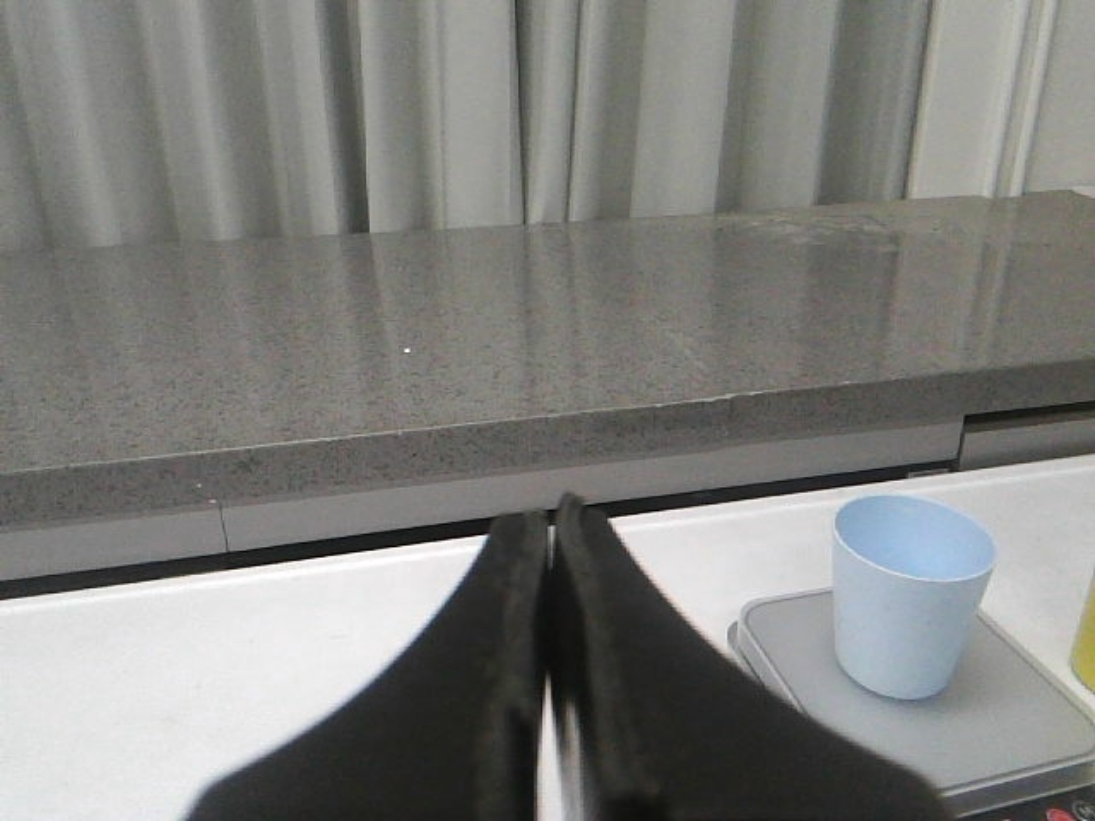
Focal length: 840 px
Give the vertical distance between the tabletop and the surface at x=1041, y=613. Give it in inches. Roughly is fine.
0 in
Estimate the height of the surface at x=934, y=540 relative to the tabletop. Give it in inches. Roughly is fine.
4 in
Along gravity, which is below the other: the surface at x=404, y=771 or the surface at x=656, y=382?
the surface at x=656, y=382
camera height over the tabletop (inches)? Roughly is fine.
14 in
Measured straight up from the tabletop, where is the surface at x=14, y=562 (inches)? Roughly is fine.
1 in
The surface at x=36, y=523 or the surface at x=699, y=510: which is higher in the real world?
the surface at x=36, y=523
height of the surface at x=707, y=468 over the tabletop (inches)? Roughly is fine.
1 in
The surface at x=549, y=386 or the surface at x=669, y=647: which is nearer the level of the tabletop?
the surface at x=549, y=386
